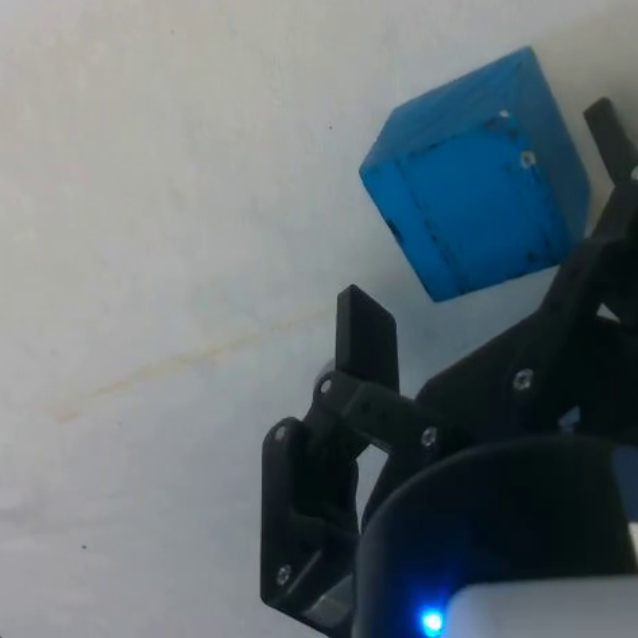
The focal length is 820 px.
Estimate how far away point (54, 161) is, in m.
0.321
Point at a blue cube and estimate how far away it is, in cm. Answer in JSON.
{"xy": [475, 178], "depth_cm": 22.5}
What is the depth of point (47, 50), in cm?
29.2
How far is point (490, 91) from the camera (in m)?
0.232
